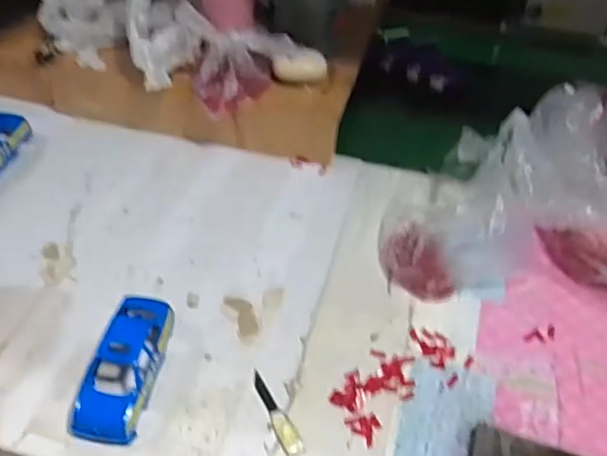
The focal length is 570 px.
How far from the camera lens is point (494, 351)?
49.9cm

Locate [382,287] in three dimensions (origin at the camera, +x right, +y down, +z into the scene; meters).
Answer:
(0.072, 0.059, 0.547)

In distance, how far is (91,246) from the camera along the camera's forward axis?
1.837 ft

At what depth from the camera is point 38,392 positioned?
0.435 meters

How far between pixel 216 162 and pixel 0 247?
9.83 inches

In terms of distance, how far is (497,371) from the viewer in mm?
482

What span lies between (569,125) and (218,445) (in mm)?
409

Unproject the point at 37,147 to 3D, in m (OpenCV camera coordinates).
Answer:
(-0.309, -0.091, 0.660)

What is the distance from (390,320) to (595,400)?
0.173m

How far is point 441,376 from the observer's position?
18.66 inches

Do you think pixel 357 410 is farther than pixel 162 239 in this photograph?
No

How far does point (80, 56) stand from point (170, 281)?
32.7cm

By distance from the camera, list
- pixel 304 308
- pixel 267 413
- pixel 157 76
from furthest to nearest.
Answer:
pixel 157 76 → pixel 304 308 → pixel 267 413

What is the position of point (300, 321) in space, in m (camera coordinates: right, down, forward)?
(-0.004, 0.085, 0.505)

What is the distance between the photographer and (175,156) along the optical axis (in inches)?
26.26

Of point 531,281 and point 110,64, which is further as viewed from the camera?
point 110,64

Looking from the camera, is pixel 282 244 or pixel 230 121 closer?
pixel 282 244

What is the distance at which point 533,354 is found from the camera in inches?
19.73

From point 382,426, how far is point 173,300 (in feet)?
0.706

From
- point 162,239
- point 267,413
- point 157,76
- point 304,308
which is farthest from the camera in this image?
point 157,76

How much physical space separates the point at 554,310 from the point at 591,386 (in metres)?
0.077

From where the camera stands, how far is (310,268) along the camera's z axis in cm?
55.8

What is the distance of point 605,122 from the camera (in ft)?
2.092
